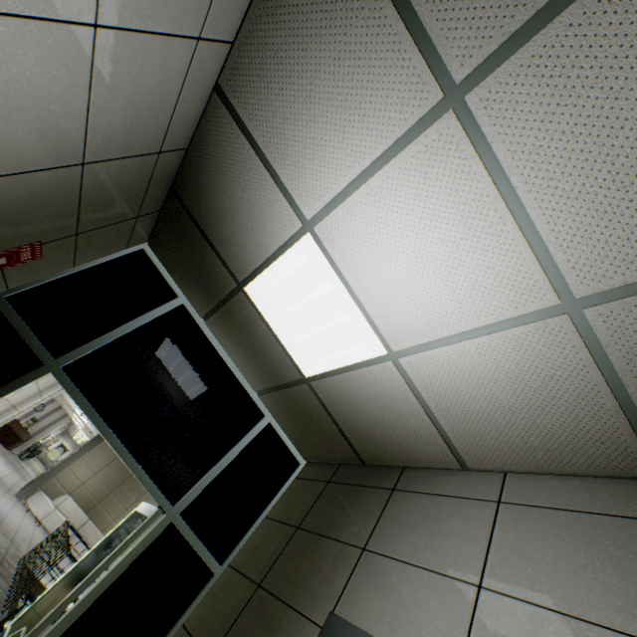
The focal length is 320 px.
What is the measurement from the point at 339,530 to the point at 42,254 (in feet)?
10.1

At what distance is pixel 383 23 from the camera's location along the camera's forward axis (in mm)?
1278

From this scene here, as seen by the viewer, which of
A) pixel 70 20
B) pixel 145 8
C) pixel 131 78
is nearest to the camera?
pixel 70 20

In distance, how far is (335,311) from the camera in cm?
222

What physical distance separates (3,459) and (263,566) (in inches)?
773

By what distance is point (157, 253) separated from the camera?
331cm

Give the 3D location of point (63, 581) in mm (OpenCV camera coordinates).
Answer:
(-2247, 2317, 2803)

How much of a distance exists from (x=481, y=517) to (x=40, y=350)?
11.2 feet

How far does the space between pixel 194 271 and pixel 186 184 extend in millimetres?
834

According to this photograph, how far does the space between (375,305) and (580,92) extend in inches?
49.5

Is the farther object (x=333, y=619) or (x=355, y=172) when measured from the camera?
(x=333, y=619)

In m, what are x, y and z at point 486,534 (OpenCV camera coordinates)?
(0.94, 1.21, 1.79)

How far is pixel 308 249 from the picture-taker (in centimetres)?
209

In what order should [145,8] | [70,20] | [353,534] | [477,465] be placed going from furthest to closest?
1. [353,534]
2. [477,465]
3. [145,8]
4. [70,20]

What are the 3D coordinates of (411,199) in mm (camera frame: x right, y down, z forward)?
(453, -579, 1551)

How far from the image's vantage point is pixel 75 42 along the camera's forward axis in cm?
125

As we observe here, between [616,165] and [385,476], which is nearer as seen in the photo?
[616,165]

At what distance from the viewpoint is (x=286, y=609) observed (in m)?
2.13

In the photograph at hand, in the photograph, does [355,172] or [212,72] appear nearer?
[355,172]

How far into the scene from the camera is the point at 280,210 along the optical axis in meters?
2.07

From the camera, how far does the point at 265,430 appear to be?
3.54 metres

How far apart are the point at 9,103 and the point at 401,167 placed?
168 centimetres

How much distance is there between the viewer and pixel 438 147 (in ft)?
4.52
